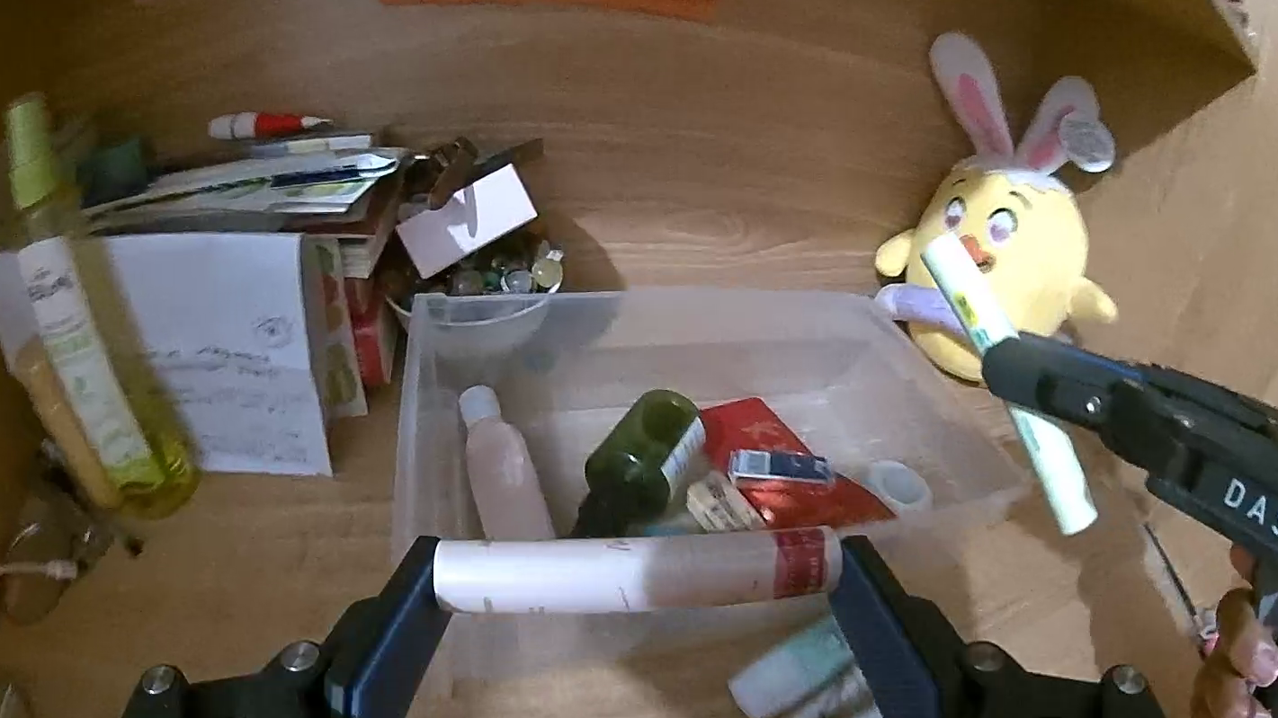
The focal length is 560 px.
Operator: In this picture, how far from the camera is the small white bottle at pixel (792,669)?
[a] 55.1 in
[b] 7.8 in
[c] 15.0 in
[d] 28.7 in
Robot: [b]
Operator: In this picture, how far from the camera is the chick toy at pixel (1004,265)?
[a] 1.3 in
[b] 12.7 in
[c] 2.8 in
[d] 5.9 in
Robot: [b]
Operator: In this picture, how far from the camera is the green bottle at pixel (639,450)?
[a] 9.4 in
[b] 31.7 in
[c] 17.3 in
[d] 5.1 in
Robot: [a]
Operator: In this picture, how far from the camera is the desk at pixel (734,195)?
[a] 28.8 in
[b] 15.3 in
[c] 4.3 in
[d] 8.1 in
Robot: [b]
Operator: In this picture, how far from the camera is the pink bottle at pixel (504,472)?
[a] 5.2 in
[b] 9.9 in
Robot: [b]
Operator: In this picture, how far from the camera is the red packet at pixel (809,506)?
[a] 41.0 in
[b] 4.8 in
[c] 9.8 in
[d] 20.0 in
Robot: [c]
